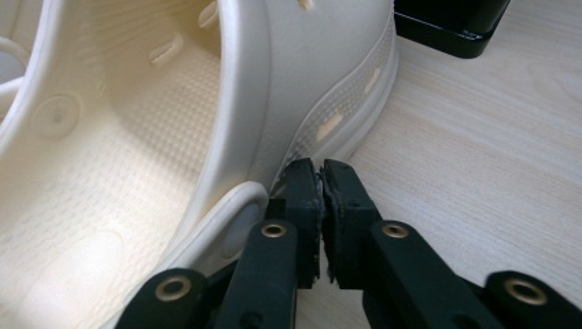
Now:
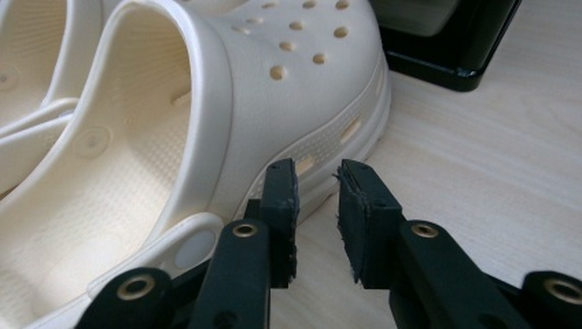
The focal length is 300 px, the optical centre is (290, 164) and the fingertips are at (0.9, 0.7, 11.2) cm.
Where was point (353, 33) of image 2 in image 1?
out of view
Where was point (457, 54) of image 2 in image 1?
[464, 16]
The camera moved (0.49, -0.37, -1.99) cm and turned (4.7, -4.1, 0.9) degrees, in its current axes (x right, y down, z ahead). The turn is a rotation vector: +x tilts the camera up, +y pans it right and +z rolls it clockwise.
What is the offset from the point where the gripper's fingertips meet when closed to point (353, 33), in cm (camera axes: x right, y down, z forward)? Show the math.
In image 1: out of view, so can't triangulate
Estimated depth ≈ 13.9 cm
Right of the camera = (x − centre x) × depth / focal length = (353 − 290) × 13.9 / 300 = 2.9 cm
Down from the camera = (y − centre y) × depth / focal length = (33 − 164) × 13.9 / 300 = -6.1 cm
From the fingertips = (right, down, depth) − fingertips = (2.9, -6.1, 13.9) − (0.9, 0.7, 11.2) = (2.0, -6.8, 2.7) cm
Between the fingers? no
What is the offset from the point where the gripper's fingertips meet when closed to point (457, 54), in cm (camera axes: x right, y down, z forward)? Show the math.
In image 1: (464, 16)
Lens distortion: small
Corrected for the turn = (464, 16) rotated by (-4.7, 4.1, -0.9) degrees = (484, 37)
Disparity in x = 484 − 457 = 27 px
Pixels from centre = 484 − 290 = 194 px
Depth = (focal length × move right − pixels from centre × move ahead) / disparity = (300 × 0.49 − 194 × (-1.99)) / 27 = (147 − (-386.06)) / 27 = 533.06 / 27 = 19.7 cm
Right of the camera ≈ 11.1 cm
Down from the camera ≈ -7.3 cm
From the fingertips = (right, down, depth) − fingertips = (11.1, -7.3, 19.7) − (0.9, 0.7, 11.2) = (10.2, -8.0, 8.5) cm
Between the fingers? no
